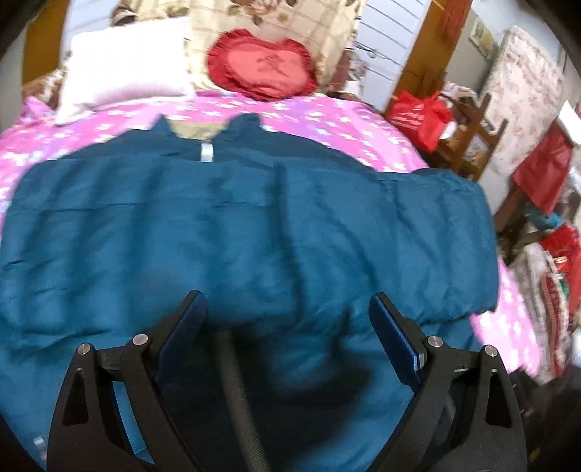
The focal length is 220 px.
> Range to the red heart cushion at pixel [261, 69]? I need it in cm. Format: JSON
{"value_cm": 64.5}
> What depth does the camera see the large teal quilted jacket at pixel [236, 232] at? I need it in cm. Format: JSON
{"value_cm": 17.0}
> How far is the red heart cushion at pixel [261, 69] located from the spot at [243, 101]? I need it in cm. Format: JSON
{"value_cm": 17.4}
